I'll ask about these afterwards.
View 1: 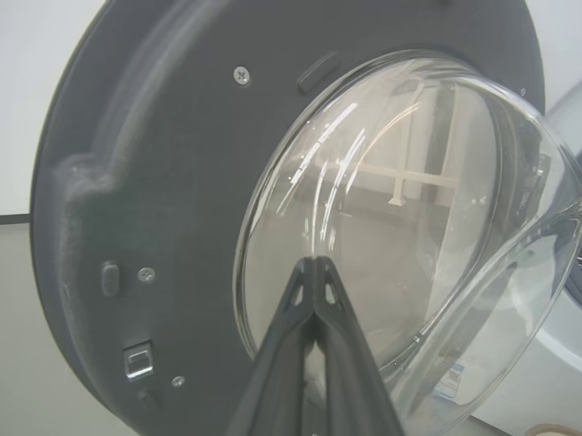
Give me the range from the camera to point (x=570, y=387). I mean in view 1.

38.0cm

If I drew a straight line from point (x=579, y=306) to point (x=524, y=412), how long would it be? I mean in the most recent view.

21.1cm

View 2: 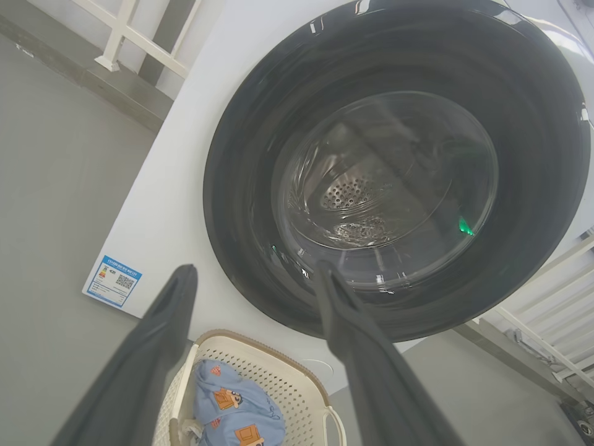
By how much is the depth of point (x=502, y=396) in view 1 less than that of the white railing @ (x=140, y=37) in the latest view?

43.7cm

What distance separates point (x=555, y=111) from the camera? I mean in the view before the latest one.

30.5cm

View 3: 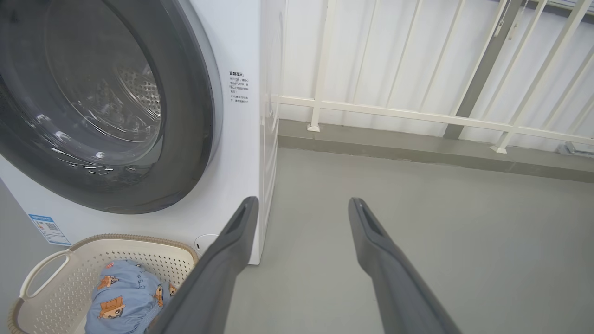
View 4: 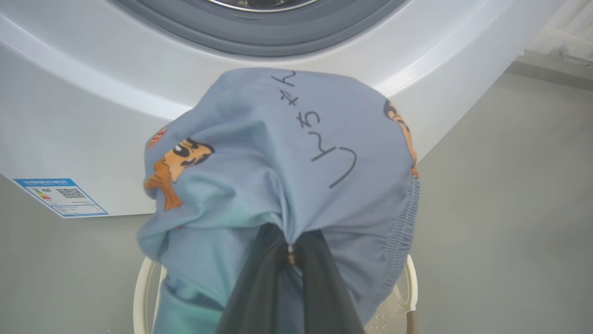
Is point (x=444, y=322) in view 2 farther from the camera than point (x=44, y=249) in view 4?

yes

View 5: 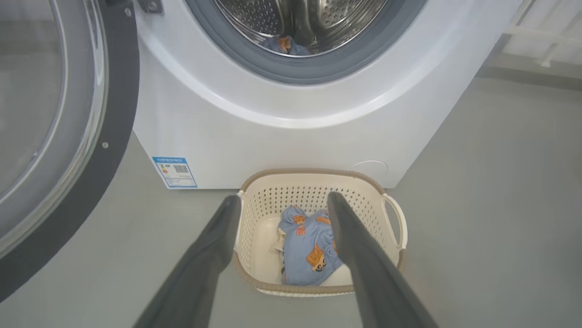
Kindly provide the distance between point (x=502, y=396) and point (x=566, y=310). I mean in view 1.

18.7cm

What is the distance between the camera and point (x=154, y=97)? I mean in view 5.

34.1cm

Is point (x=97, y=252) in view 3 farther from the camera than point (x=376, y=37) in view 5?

yes

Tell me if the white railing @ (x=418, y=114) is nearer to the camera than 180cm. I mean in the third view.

yes

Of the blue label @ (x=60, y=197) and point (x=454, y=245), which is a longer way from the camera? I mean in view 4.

point (x=454, y=245)

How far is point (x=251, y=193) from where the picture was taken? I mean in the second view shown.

37.7cm

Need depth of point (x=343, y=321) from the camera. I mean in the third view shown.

49.0cm

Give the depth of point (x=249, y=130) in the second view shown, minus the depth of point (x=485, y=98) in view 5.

-58.8cm

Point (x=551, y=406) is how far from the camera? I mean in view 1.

40.5cm

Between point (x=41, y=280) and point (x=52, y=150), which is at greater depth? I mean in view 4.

point (x=41, y=280)

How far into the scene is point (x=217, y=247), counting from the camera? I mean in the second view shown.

40.5cm

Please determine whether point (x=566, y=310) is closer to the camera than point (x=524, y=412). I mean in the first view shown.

yes

